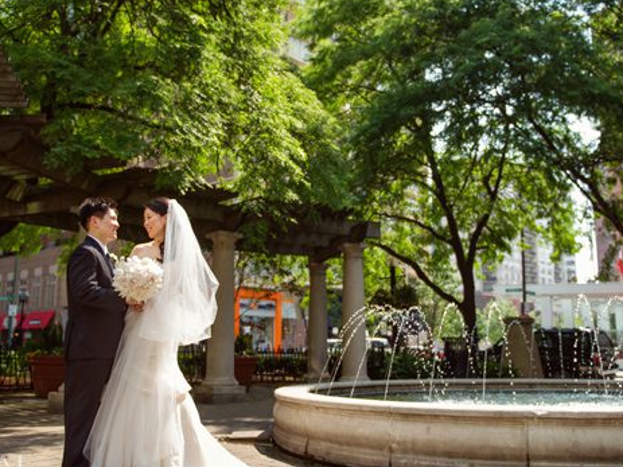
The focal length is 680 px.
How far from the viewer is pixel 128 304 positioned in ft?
20.4

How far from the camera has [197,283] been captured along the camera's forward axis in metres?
6.43

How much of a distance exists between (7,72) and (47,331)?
1123 cm

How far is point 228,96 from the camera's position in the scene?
39.1 ft

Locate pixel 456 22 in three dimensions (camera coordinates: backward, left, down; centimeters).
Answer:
(-1772, -383, -558)

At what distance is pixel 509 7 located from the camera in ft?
55.1

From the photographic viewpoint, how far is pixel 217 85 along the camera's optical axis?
1175 centimetres

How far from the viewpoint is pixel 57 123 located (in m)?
10.3

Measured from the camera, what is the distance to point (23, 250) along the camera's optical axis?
73.6ft

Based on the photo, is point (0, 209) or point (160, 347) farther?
point (0, 209)

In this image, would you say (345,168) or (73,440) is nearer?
(73,440)

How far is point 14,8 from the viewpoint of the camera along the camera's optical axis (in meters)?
10.2

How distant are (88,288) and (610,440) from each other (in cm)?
496

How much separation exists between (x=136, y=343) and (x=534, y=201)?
66.3 ft

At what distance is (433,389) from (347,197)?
5.29m

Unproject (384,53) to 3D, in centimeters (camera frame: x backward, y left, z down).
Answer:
(-1809, -196, -486)

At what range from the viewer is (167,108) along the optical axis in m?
10.2

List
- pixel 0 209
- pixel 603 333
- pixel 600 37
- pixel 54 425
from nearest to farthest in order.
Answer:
pixel 54 425 < pixel 0 209 < pixel 600 37 < pixel 603 333

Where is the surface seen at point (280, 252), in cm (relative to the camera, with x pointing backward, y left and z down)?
(-2173, 100, 60)

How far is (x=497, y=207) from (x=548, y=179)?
4.63 meters

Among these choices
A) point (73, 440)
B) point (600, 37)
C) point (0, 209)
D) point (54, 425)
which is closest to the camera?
point (73, 440)

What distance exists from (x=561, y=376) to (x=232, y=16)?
14.3 meters

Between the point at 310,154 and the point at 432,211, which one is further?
the point at 432,211
